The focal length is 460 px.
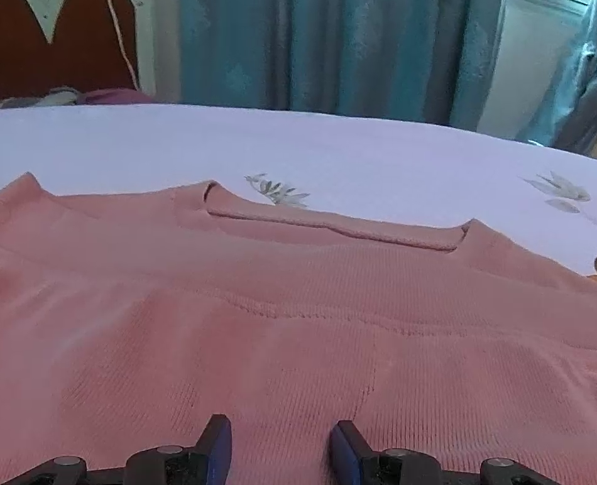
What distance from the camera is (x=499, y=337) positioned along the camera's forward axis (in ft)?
0.527

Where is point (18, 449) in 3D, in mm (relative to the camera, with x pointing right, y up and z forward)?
(-84, -59, 110)

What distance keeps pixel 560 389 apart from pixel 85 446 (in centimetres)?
15.5

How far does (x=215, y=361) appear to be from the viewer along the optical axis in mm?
145

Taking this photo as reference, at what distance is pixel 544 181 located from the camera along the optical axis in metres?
0.350

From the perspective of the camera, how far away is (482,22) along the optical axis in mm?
991

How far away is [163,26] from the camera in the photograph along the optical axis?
1.268 metres

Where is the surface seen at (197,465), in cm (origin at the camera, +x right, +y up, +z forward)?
(-2.1, -4.6, 8.7)

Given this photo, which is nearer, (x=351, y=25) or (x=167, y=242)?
(x=167, y=242)

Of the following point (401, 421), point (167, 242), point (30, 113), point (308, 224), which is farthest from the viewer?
point (30, 113)

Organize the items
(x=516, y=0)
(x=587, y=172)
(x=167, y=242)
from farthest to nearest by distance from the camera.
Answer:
(x=516, y=0) → (x=587, y=172) → (x=167, y=242)

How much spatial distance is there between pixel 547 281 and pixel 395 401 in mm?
154

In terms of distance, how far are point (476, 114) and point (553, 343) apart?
108.4cm

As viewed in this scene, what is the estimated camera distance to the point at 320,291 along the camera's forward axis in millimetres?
176

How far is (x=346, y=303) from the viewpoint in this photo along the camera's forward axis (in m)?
0.172

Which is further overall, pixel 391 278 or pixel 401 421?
pixel 391 278

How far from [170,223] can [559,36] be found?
1280mm

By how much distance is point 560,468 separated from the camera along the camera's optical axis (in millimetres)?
108

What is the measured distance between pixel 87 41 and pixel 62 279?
140.2 cm

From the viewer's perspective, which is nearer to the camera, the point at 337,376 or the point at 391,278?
the point at 337,376

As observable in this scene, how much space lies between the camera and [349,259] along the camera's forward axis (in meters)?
0.207

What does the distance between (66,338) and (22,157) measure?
11.76 inches

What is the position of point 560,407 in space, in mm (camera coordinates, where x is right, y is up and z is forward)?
(89, -52, 133)
